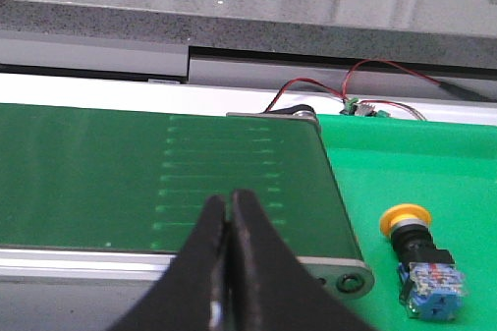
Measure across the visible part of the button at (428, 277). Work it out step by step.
True size ≈ 8.1 cm
Edges: (408, 204), (440, 320)
Apparent size = sqrt((440 - 408)^2 + (320 - 204)^2) = 120 px
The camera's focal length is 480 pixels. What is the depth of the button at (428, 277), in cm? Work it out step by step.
Distance = focal length * true size / apparent size = 480 * 8.1 / 120 = 32.4 cm
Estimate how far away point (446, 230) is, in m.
0.400
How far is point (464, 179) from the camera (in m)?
0.465
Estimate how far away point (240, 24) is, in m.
0.546
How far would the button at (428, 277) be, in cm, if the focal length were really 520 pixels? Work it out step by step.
Distance = focal length * true size / apparent size = 520 * 8.1 / 120 = 35.1 cm
